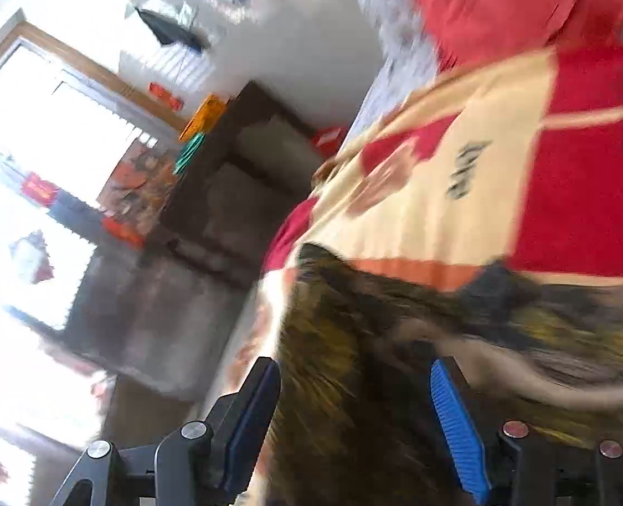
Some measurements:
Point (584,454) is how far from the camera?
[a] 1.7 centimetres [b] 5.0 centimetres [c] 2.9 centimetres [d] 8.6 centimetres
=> [b] 5.0 centimetres
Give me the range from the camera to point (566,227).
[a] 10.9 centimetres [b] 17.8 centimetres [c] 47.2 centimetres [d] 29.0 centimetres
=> [b] 17.8 centimetres
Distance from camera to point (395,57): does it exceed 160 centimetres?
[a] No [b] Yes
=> [a] No
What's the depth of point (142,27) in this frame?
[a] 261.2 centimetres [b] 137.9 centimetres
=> [b] 137.9 centimetres
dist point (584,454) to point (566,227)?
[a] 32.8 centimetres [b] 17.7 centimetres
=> [b] 17.7 centimetres
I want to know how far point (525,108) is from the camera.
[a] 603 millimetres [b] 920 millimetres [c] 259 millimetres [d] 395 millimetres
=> [c] 259 millimetres
